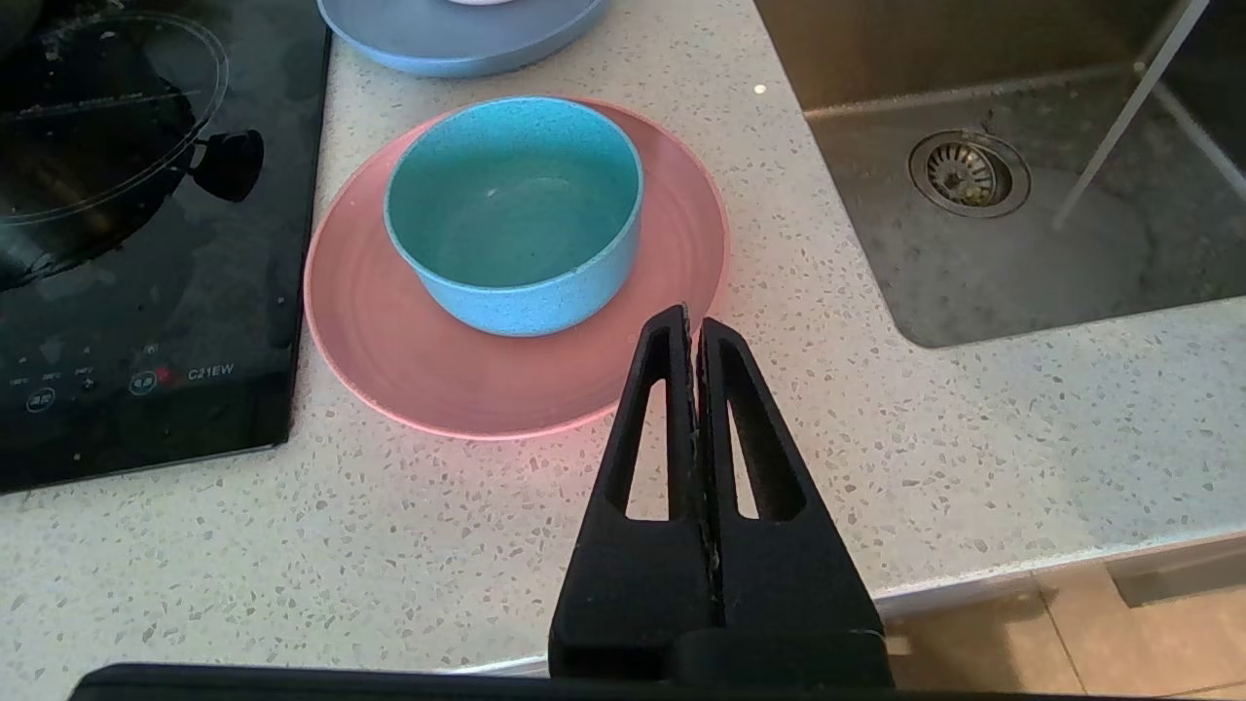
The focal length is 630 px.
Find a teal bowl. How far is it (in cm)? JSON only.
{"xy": [513, 210], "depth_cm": 34.4}
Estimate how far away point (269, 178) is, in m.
0.38
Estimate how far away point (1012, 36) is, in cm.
64.7
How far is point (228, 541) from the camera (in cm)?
28.7
